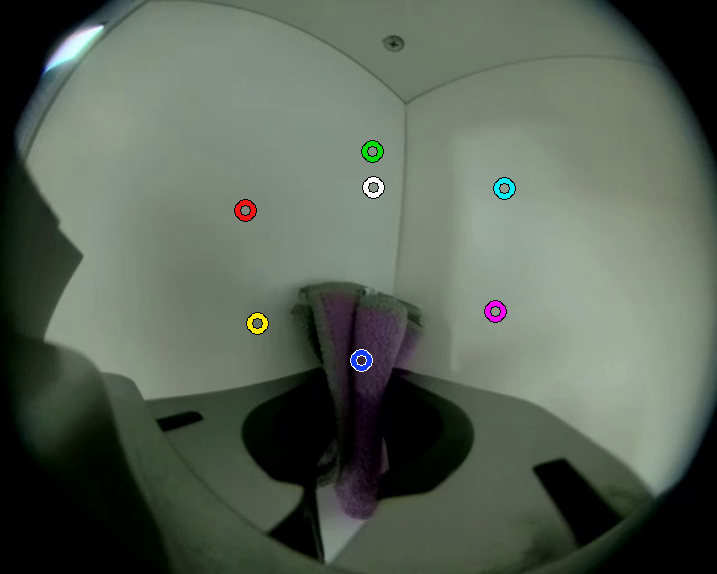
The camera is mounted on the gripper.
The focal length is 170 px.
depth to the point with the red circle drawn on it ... 6 centimeters.
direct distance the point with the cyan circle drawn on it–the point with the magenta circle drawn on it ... 7 centimeters.
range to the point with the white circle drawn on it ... 11 centimeters.
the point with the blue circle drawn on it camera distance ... 8 centimeters.
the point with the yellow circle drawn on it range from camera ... 7 centimeters.
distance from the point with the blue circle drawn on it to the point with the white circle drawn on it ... 11 centimeters.
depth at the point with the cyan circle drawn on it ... 7 centimeters.
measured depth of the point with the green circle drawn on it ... 11 centimeters.
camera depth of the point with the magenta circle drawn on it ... 8 centimeters.
